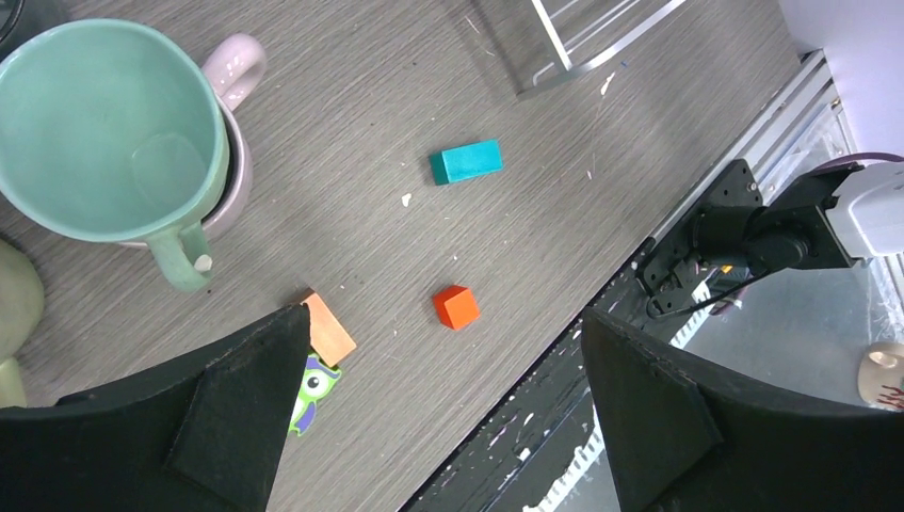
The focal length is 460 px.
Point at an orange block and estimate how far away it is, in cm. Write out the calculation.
Position in the image: (453, 301)
Endpoints: (446, 288), (465, 326)
Size in pixels = sqrt((465 - 446)^2 + (326 - 288)^2) = 42 px
Actual size: about 3.4 cm
Distance from the camera = focal length * actual size / size in pixels = 460 * 3.4 / 42 = 37.2 cm
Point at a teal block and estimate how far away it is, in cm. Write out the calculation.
Position in the image: (472, 160)
Endpoints: (433, 170), (500, 154)
Size in pixels = sqrt((500 - 433)^2 + (170 - 154)^2) = 69 px
Actual size: about 5.5 cm
Distance from the camera = focal length * actual size / size in pixels = 460 * 5.5 / 69 = 36.7 cm
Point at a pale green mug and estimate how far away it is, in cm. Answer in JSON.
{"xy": [114, 143], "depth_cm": 22.3}
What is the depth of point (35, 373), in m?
0.270
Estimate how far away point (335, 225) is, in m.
0.339
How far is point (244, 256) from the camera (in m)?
0.314
